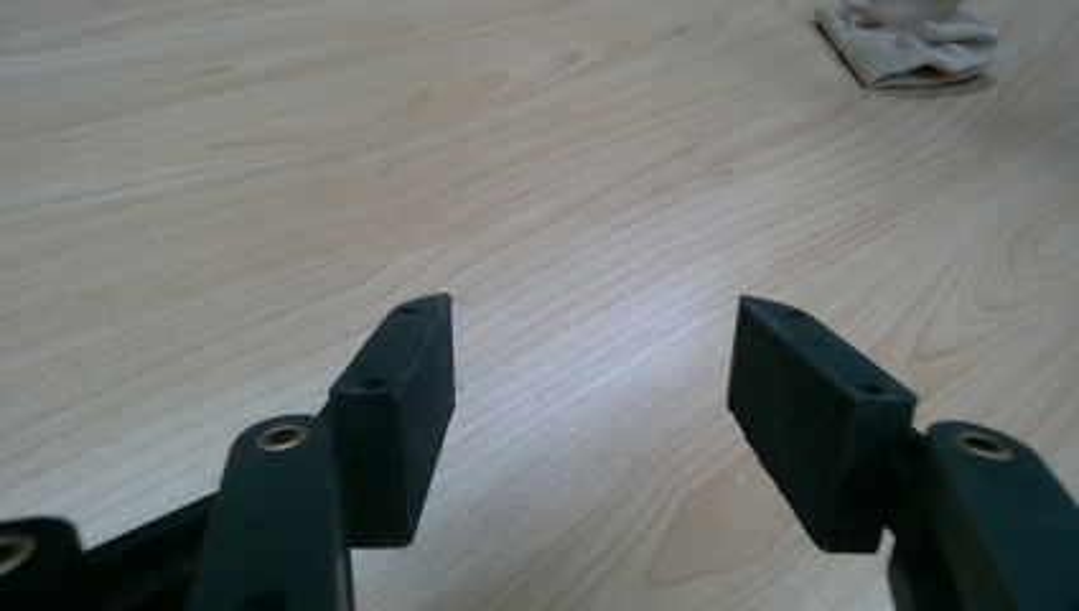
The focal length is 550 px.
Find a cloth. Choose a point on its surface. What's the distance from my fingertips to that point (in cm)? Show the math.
Where the fingertips would meet: pixel (586, 342), depth ≈ 11.4 cm
Cloth: pixel (909, 39), depth ≈ 33.2 cm
Forward = object depth - fingertip depth = 33.2 - 11.4 = 21.8 cm
Right of the fingertips ≈ 21.5 cm
Down from the fingertips ≈ -16.9 cm
Distance = √(forward² + right² + down²) = √(21.8² + 21.5² + (-16.9)²) = 35.0 cm
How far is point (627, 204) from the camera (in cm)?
22.9
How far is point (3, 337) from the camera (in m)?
0.16
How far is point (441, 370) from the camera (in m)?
0.10
